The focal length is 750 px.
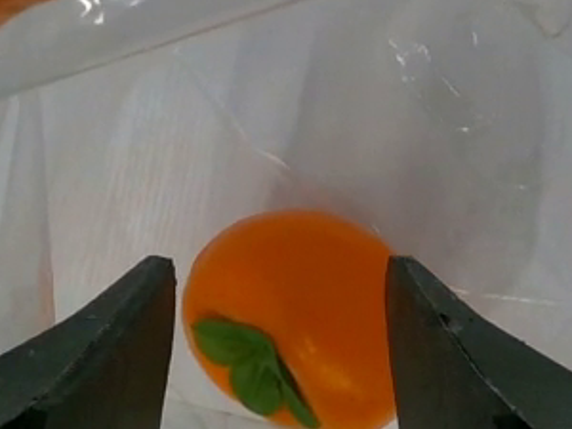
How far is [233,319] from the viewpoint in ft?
0.77

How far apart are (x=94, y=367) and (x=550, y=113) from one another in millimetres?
217

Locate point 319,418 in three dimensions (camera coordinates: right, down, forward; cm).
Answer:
(1.0, 6.2, 23.2)

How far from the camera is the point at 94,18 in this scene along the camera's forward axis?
1.007 feet

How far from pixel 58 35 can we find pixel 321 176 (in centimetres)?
12.7

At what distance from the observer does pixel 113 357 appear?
9.7cm

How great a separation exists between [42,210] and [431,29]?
0.585 feet

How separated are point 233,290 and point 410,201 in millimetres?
83

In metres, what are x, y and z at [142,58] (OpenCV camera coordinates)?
(-0.059, -0.064, 0.303)

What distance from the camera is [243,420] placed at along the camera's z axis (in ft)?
1.01

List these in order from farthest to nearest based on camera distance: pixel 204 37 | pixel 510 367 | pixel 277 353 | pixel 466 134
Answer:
pixel 204 37 → pixel 466 134 → pixel 277 353 → pixel 510 367

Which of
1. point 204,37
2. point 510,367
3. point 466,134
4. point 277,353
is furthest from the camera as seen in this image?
point 204,37

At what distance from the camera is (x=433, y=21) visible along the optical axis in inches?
10.71

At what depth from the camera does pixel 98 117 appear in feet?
1.02

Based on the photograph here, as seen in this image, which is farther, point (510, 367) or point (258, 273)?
point (258, 273)

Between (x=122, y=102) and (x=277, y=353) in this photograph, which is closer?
(x=277, y=353)

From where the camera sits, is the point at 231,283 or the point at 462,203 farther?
the point at 462,203

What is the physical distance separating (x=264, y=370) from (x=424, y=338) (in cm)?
13.0

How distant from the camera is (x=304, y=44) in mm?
285

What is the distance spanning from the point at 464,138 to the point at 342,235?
0.219 ft

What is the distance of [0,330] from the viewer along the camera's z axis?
33.2 centimetres

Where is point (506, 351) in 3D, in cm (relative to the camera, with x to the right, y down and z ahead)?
(2.8, 1.8, 9.7)

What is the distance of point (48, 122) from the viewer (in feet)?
1.04
